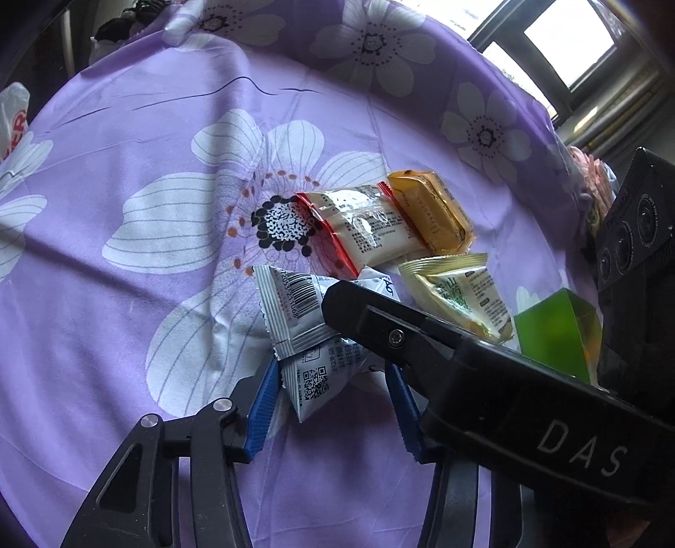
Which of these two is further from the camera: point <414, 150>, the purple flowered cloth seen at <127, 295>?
Point <414, 150> is farther.
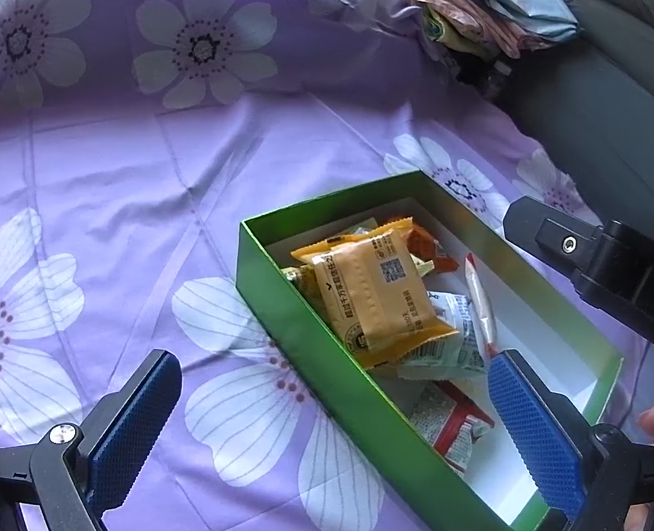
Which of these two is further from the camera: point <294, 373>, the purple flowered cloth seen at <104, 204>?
The purple flowered cloth seen at <104, 204> is farther.
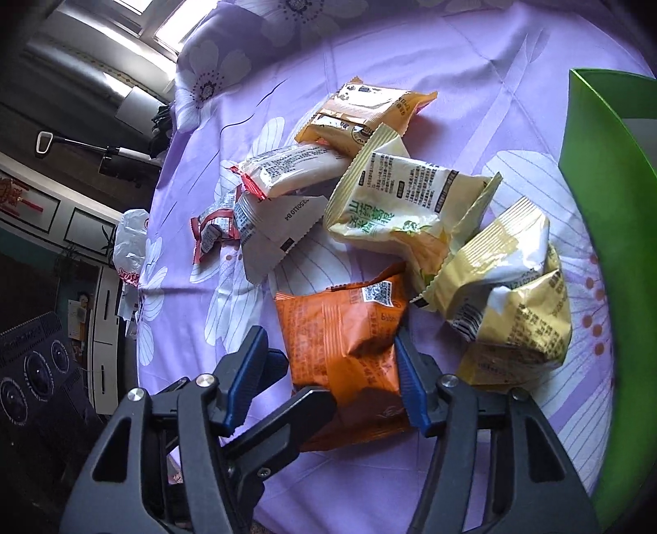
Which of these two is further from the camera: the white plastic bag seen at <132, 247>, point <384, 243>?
The white plastic bag seen at <132, 247> is farther.
